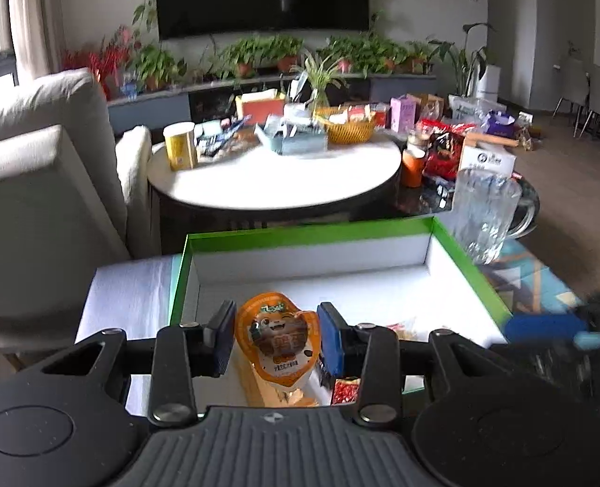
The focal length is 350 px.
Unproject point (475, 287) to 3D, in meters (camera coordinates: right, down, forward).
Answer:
(0.168, 0.043, 0.306)

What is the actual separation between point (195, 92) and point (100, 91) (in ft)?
6.044

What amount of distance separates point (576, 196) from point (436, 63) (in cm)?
167.4

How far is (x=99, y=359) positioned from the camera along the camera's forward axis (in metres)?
0.075

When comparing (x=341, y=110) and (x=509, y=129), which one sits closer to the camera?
(x=341, y=110)

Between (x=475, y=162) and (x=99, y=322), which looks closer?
(x=99, y=322)

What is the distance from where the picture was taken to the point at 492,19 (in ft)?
9.316

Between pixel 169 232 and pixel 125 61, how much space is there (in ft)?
5.346

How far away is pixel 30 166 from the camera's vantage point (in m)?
0.354

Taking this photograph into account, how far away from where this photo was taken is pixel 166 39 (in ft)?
6.649

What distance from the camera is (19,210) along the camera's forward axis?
402 mm

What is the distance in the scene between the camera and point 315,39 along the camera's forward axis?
2.359m

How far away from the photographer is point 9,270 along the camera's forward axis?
509 mm

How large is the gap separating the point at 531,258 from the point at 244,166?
728mm

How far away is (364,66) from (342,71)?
174 millimetres

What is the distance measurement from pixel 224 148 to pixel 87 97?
1.898ft

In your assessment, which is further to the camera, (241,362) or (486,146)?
(486,146)

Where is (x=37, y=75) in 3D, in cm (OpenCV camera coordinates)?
(-159.7, -102.5, 153.5)

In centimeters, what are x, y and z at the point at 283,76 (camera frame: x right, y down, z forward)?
(-10.0, -116.7, 226.9)

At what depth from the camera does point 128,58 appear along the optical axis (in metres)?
1.927

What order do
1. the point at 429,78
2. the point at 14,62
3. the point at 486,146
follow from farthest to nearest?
the point at 429,78
the point at 14,62
the point at 486,146

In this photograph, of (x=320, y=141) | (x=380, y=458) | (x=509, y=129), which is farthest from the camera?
(x=509, y=129)

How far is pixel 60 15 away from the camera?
1.618m
